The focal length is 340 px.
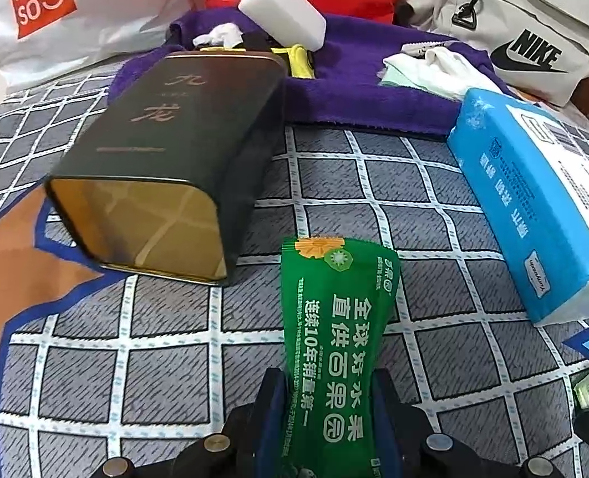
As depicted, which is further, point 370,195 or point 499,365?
point 370,195

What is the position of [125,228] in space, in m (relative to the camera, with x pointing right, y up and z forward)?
(-0.068, 0.006, 0.125)

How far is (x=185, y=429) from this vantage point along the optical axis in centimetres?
10.8

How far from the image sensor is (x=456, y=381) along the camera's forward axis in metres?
0.127

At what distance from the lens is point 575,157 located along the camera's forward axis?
16.3cm

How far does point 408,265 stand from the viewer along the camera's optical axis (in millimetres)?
165

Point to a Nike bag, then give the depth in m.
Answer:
(515,46), 0.331 m

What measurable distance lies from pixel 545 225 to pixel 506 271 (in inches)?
1.65

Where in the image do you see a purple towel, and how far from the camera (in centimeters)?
(348, 91), 21.0 centimeters

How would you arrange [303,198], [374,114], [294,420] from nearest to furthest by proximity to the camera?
[294,420] → [303,198] → [374,114]

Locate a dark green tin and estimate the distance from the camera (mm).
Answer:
(166, 168), 107 mm

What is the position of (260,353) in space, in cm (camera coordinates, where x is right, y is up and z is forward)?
(-1.4, -4.6, 13.2)

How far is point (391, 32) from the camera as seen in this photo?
34.7 cm

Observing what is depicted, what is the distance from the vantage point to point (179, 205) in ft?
0.364

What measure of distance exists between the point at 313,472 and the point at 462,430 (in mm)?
69

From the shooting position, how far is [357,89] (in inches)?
8.26

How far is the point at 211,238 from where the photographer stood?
0.401 ft

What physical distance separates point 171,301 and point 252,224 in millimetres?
57

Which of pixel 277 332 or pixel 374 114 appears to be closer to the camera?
pixel 277 332

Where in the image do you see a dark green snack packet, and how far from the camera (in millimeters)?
[335,350], 118 millimeters

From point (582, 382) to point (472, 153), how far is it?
0.159m

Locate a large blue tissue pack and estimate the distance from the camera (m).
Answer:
(548, 206), 0.134 m

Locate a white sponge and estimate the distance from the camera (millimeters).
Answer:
(282, 13), 240 millimeters
